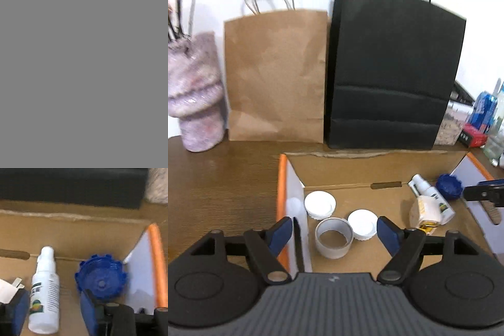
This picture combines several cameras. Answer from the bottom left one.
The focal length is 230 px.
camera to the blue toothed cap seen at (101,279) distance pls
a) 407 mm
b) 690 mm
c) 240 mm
c) 240 mm
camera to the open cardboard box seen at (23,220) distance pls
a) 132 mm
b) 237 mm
b) 237 mm
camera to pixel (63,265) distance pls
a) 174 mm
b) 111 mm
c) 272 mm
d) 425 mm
c) 272 mm
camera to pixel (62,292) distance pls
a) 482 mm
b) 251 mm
b) 251 mm
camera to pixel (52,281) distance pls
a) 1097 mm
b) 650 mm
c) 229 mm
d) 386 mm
c) 229 mm
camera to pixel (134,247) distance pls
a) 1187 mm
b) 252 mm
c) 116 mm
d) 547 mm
b) 252 mm
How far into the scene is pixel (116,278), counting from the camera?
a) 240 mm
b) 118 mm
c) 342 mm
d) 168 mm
a) 240 mm
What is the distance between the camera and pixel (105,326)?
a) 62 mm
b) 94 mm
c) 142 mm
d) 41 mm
b) 94 mm
